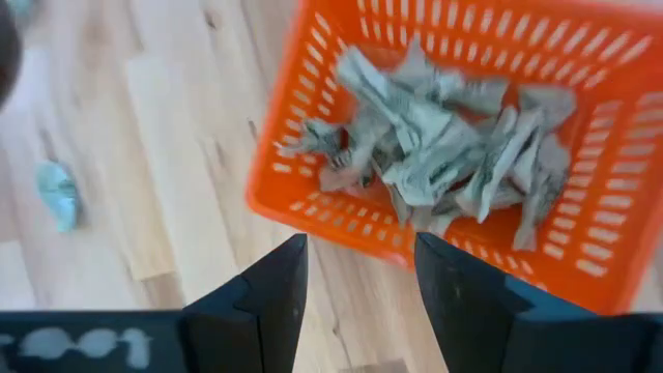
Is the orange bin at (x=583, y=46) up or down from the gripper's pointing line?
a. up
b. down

a.

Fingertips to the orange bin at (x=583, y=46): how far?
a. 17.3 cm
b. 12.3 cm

b.

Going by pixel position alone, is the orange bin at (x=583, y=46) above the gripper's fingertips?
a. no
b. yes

b.

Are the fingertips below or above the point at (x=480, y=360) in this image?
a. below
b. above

b.

